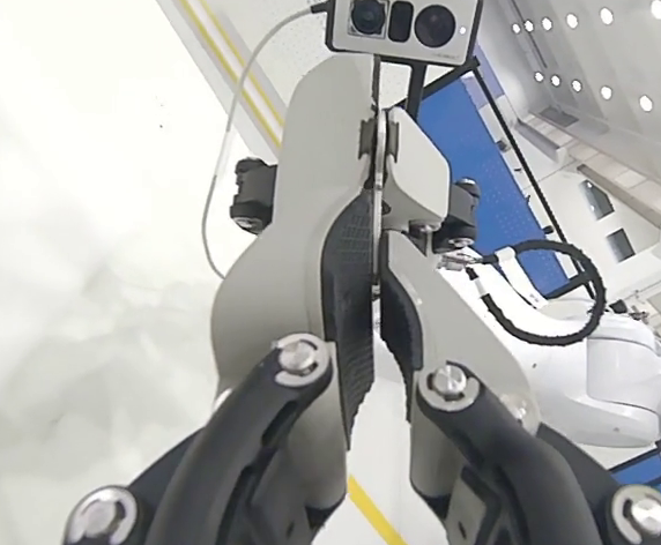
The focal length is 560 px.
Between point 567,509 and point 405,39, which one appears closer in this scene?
point 567,509

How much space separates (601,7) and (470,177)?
4.857 metres

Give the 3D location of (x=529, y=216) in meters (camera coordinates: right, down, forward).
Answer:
(1.158, -0.324, 3.109)

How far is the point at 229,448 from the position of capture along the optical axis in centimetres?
8.2

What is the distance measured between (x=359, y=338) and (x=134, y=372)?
245mm

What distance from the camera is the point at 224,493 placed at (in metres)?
0.077

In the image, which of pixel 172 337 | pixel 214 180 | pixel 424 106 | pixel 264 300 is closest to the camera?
pixel 264 300

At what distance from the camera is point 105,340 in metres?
0.324

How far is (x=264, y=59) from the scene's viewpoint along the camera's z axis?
296.3 centimetres

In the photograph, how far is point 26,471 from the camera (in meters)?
0.247

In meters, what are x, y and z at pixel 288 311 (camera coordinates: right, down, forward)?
(-0.008, 0.007, 0.104)

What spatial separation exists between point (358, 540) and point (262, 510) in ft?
6.566

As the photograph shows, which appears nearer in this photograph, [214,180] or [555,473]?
[555,473]

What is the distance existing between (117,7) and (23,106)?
0.237 metres

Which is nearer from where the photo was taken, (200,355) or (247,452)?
(247,452)

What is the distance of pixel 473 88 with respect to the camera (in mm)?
3195

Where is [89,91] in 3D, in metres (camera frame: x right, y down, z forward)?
(-0.178, -0.134, 0.417)

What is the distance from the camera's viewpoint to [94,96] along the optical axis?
16.52 inches

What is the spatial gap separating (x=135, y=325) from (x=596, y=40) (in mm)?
7707

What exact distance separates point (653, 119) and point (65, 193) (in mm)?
7561

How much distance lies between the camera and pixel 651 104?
20.673ft

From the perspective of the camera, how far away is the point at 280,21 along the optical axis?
2847 mm

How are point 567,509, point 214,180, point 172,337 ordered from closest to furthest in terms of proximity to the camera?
point 567,509, point 172,337, point 214,180
